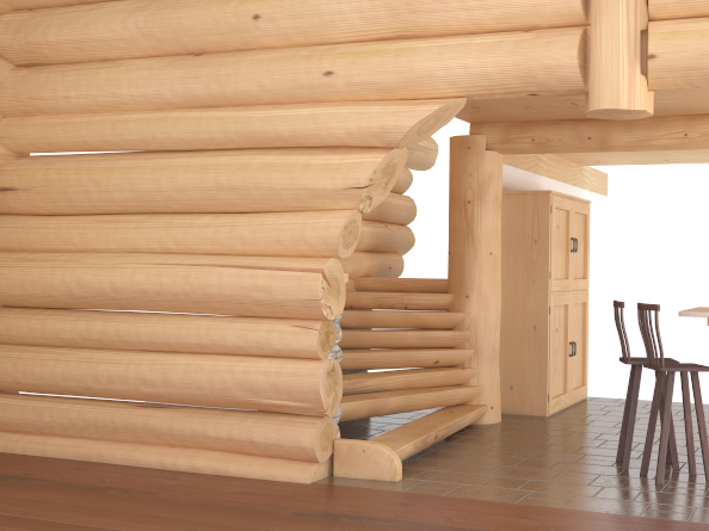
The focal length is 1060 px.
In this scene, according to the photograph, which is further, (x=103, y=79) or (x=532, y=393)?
(x=532, y=393)

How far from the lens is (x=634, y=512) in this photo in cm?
678

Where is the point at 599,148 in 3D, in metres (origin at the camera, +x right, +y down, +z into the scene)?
(2.39, -1.14, 10.18)

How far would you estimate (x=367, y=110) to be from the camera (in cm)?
753

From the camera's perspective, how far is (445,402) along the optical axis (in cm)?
1000

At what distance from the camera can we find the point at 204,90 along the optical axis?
8094 mm

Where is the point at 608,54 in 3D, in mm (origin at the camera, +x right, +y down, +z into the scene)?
(1617, -1347, 6659)

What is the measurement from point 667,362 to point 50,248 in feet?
16.7

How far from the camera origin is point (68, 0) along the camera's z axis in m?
8.84

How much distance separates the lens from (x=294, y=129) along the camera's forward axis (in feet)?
25.5

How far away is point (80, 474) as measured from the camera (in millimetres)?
7934

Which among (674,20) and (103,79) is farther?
(103,79)

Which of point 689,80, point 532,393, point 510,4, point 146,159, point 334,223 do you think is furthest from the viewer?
point 532,393

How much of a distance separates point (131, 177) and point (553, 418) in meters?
5.18

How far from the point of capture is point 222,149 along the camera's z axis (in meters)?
8.26

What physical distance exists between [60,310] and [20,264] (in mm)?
498

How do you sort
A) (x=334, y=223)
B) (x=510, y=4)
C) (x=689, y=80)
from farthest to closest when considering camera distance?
(x=334, y=223)
(x=510, y=4)
(x=689, y=80)

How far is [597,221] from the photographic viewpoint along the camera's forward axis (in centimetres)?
1583

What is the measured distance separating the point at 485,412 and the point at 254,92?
4.29m

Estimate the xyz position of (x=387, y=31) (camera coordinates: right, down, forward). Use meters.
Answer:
(0.24, -1.67, 7.53)

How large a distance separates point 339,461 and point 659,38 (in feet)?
12.3

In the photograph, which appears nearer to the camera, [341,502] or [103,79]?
[341,502]

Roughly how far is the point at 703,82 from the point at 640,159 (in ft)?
24.2
